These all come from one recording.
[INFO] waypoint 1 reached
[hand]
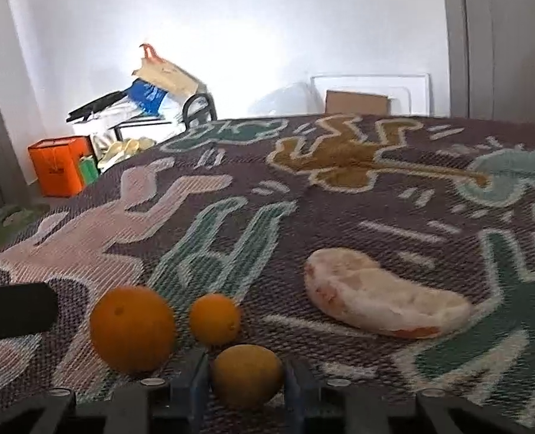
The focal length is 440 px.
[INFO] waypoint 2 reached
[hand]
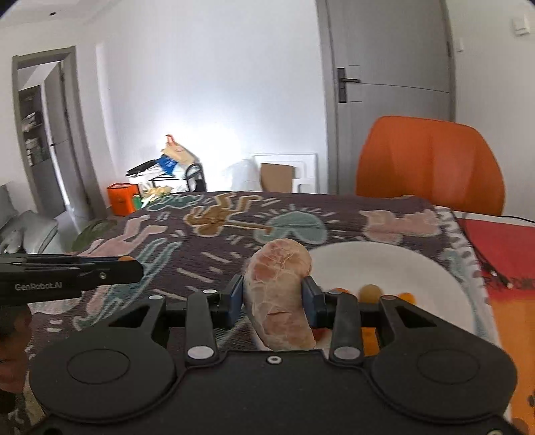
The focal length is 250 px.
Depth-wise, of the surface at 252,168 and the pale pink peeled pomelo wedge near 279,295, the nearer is the pale pink peeled pomelo wedge near 279,295.
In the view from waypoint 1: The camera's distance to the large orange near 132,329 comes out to 7.0 in.
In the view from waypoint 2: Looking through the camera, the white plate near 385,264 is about 10.3 in away.
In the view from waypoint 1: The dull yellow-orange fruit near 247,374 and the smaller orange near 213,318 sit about 3.0 in from each other.
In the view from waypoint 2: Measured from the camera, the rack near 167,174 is 70.9 in away.
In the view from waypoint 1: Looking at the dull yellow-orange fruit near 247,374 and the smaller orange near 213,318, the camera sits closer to the dull yellow-orange fruit.
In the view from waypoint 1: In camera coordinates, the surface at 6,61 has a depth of 84.6 in.
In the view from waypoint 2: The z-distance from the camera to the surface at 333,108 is 57.6 in.
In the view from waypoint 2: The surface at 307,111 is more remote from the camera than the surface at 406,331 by 57.6 in.
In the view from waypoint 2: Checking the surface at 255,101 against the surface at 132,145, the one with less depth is the surface at 255,101.
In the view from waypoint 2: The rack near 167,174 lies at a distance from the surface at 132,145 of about 29.0 in.
